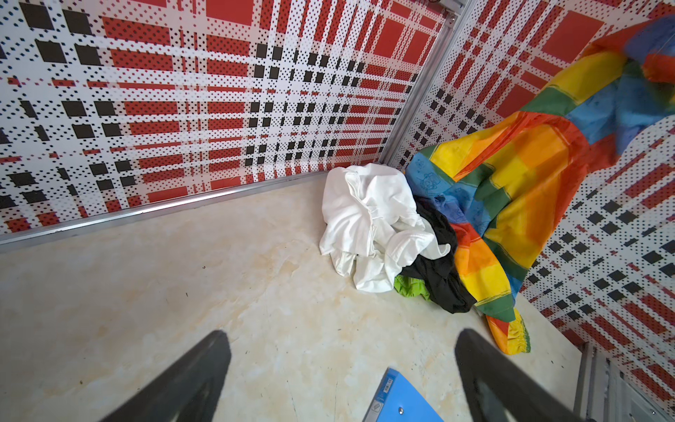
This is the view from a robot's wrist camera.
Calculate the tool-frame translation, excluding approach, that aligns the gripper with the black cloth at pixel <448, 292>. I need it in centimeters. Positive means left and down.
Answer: [-21.2, 25.2]
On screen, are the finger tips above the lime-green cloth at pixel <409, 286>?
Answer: no
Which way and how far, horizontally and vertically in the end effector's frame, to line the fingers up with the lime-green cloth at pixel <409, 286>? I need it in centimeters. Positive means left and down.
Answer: [-14.5, 26.8]
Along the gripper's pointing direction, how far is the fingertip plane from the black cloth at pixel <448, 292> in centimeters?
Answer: 27.7
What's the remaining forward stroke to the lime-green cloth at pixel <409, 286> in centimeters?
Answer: 31.0
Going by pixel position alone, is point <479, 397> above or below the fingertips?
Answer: below
